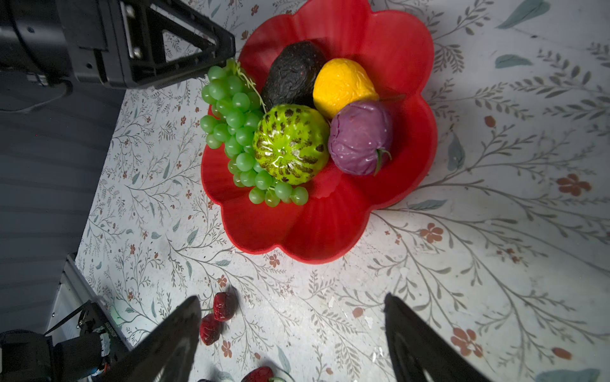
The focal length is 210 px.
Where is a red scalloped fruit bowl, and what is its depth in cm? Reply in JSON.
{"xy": [386, 40], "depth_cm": 18.6}
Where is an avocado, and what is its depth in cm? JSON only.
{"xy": [297, 65], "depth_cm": 20.7}
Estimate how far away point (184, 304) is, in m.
0.084
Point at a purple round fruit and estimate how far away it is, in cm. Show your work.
Location: (361, 126)
Edges: (329, 137), (392, 137)
Size in the image = 392 − 329 = 63 px
True size ≈ 4.7 cm
Distance from the camera = focal length × true size ÷ size in the image = 210 × 4.7 ÷ 63 = 15.7 cm
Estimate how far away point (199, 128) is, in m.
0.364
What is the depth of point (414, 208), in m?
0.189
